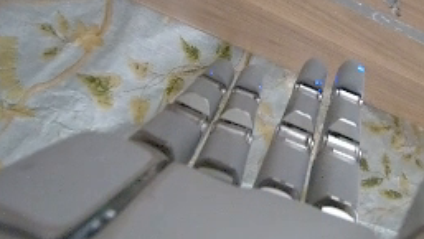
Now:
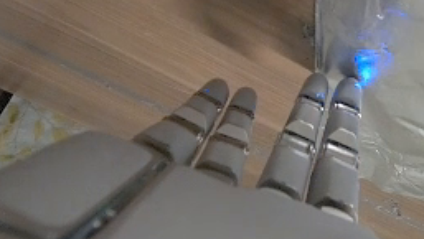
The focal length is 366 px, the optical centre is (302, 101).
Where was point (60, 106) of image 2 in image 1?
out of view
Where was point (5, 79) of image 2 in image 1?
out of view
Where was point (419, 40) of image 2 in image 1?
out of view
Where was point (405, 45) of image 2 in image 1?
out of view
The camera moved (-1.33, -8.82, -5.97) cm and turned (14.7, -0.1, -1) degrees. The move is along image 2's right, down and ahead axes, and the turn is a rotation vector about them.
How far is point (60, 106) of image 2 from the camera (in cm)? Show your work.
Same point in image 1: out of view, so can't triangulate
Depth by eye ≈ 50.7 cm
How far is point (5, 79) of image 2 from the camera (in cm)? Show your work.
Same point in image 1: out of view, so can't triangulate
Depth by eye ≈ 49.6 cm
